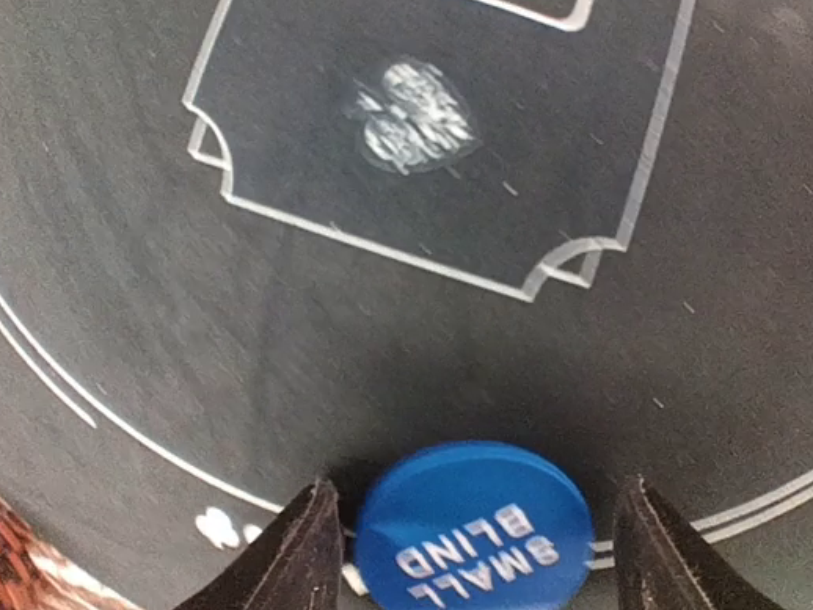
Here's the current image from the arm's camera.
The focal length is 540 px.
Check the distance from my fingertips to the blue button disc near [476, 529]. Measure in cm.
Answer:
0.6cm
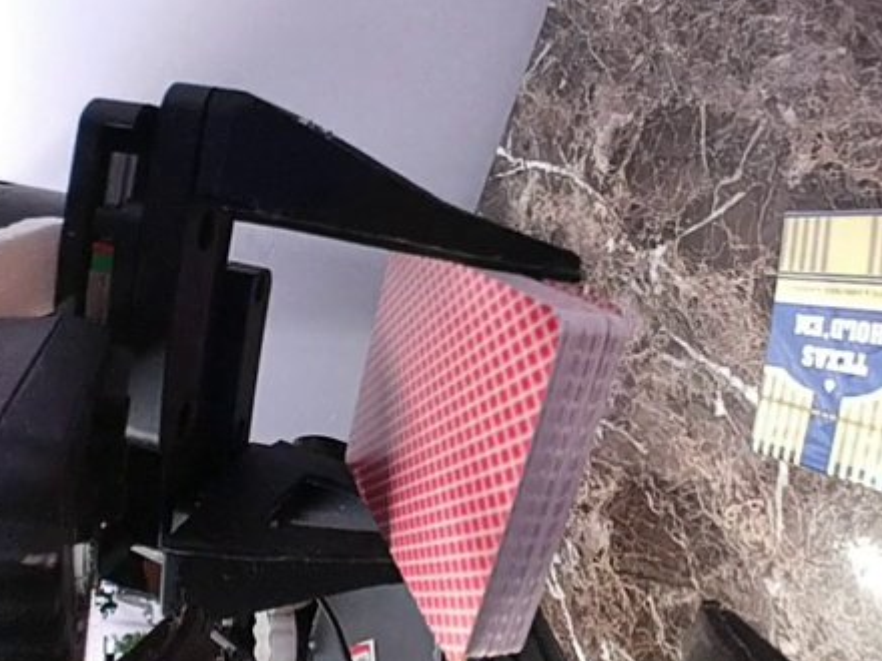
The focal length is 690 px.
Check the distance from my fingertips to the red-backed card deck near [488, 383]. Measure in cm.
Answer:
4.4cm
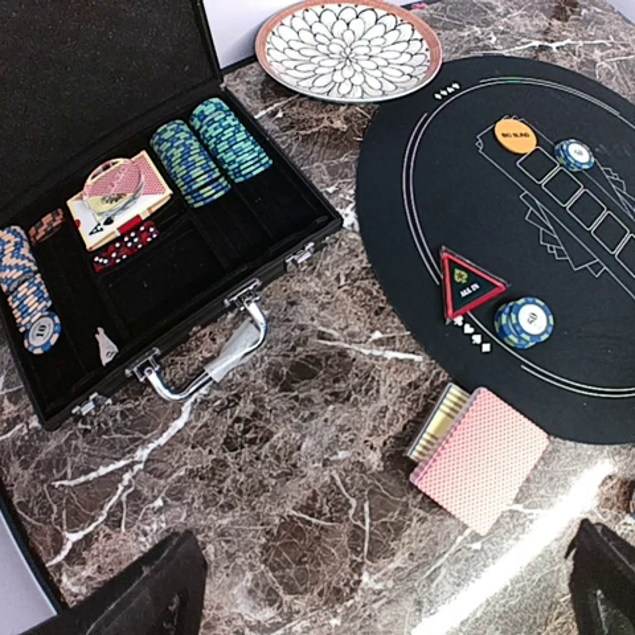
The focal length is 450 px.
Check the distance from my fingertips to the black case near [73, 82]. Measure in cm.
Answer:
42.5cm
